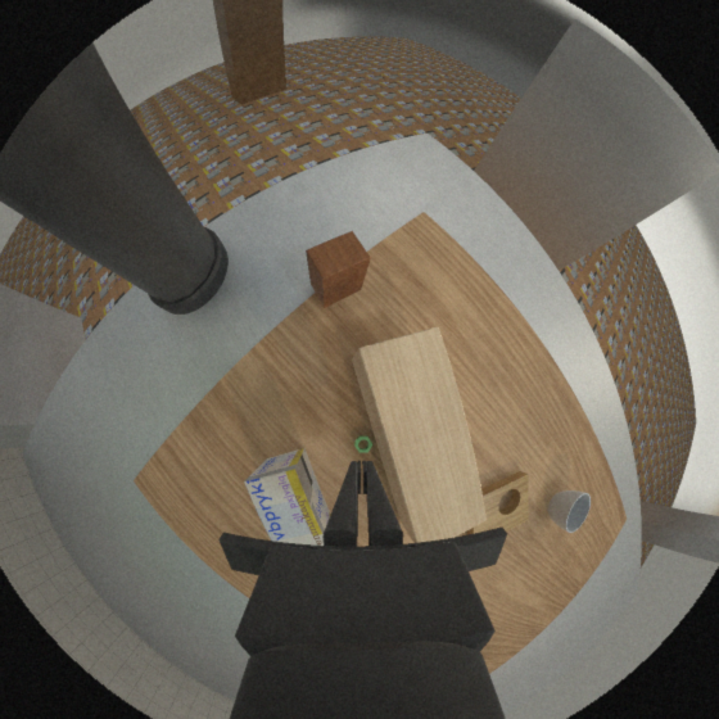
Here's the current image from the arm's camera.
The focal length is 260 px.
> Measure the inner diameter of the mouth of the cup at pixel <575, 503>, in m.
0.047
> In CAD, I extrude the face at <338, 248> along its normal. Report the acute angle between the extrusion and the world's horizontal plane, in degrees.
90
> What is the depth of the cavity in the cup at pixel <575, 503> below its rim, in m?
0.036
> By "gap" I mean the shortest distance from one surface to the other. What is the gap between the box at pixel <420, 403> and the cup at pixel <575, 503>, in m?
0.138
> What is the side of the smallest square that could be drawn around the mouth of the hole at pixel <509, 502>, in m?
0.029
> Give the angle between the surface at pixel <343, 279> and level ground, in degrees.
90
